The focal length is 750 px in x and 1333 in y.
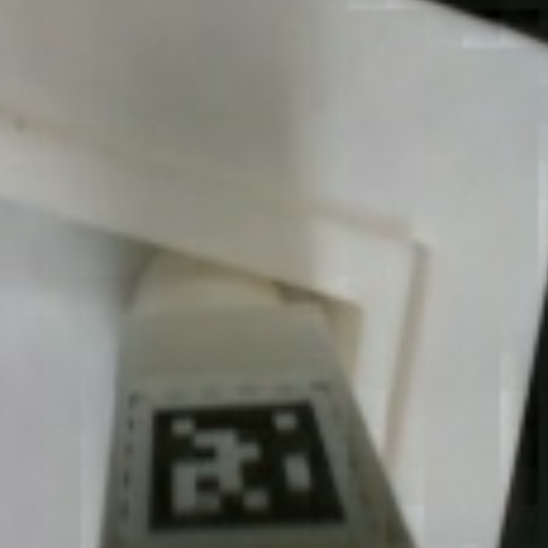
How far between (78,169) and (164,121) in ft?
0.044

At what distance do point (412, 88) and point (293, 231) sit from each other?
2.2 cm

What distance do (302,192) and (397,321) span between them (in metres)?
0.021

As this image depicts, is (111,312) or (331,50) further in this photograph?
(111,312)

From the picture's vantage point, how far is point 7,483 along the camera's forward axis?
0.142 metres

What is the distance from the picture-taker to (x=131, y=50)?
10.9 centimetres

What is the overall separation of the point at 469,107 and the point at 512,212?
0.013 meters

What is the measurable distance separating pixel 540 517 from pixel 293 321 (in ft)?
0.262

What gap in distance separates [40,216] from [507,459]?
86 millimetres

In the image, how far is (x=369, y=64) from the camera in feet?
0.383

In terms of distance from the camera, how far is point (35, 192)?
10.9cm

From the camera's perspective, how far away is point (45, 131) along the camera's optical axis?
0.355 ft

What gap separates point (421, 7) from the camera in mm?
117

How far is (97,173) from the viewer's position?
11.1cm

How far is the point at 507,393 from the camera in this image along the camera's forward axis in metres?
0.131

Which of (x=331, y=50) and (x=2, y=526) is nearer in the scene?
(x=331, y=50)

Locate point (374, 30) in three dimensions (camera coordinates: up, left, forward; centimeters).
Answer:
(2.0, -1.5, 11.6)

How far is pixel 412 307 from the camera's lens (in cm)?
12.5

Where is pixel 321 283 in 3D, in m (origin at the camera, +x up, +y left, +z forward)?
(-0.001, -0.007, 0.120)

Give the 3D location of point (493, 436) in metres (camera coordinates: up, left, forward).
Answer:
(-0.016, -0.037, 0.132)

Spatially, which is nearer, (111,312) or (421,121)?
(421,121)
